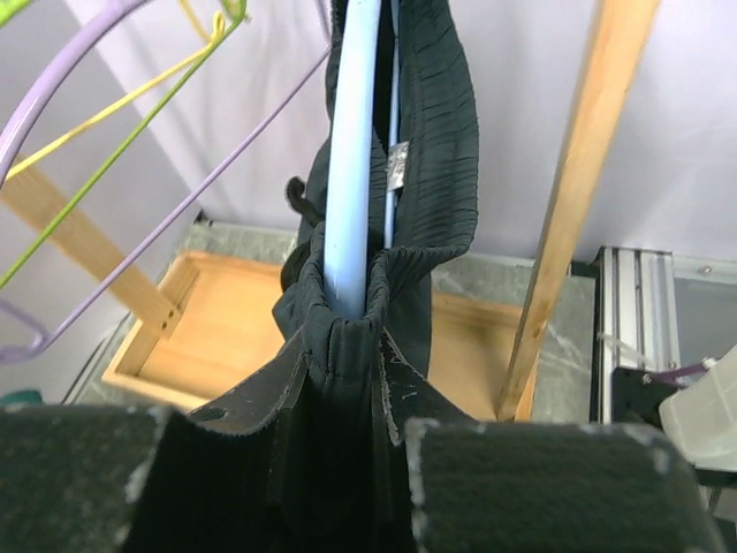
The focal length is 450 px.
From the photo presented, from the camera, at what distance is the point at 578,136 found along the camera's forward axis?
192 mm

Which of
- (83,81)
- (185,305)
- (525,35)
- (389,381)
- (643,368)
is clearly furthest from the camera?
(185,305)

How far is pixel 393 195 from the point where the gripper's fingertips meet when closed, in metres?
0.049

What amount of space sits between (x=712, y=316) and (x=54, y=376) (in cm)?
92.6

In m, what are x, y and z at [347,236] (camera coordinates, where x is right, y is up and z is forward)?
(-0.005, 0.011, 0.116)

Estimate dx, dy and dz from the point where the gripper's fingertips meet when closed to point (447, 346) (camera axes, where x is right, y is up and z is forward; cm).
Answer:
(11.6, -7.4, 46.9)

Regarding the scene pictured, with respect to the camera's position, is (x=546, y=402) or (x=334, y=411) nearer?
(x=334, y=411)

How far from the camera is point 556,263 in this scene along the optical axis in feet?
0.875

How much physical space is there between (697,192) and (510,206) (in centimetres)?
22.4

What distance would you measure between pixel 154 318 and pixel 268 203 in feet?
0.901

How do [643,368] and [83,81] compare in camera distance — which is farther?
[83,81]

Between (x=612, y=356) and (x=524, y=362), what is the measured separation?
0.261 m

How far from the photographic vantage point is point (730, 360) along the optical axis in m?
0.321

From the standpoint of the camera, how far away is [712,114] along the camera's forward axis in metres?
0.468

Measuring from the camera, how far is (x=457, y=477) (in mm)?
31

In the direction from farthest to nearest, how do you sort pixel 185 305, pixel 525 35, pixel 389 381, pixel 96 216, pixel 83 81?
pixel 185 305, pixel 96 216, pixel 83 81, pixel 525 35, pixel 389 381

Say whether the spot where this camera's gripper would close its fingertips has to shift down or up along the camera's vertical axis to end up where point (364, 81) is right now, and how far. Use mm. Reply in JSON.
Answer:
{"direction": "up", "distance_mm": 71}

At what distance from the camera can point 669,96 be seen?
46.3cm

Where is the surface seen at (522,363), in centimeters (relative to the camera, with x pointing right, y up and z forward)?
(13.6, -7.3, 39.3)

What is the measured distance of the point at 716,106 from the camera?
0.460 m

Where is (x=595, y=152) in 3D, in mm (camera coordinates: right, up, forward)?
(100, 55, 195)

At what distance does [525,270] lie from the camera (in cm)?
68.2

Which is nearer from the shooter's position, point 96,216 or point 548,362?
point 548,362

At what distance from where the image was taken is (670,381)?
0.527m

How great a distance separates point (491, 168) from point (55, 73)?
50.1cm

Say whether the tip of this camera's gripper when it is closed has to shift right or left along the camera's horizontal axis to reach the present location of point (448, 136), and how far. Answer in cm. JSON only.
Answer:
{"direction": "right", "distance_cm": 3.4}

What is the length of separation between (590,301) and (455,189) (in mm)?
557
